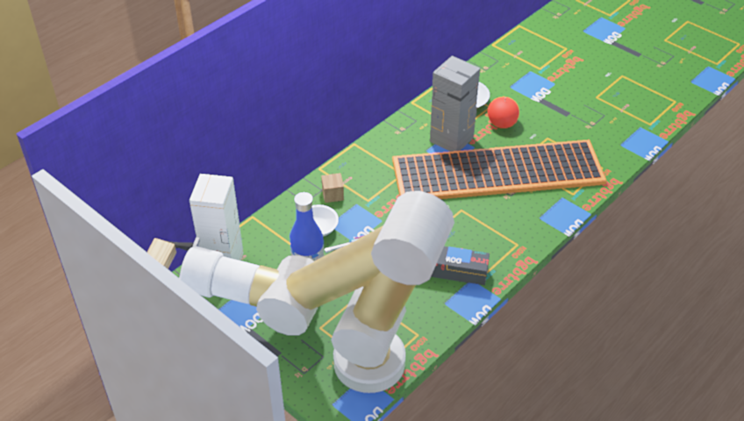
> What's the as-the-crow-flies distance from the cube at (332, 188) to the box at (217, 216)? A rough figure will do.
0.3 meters.
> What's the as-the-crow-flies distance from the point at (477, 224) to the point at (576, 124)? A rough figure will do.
0.4 meters.
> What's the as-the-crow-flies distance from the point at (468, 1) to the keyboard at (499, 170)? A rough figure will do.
0.9 meters.
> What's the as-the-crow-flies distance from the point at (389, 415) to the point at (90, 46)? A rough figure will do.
2.0 meters.
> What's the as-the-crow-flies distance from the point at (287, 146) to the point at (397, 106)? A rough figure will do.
0.5 meters.
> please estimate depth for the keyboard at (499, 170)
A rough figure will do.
2.1 meters.
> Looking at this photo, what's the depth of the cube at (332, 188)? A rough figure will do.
2.0 meters.
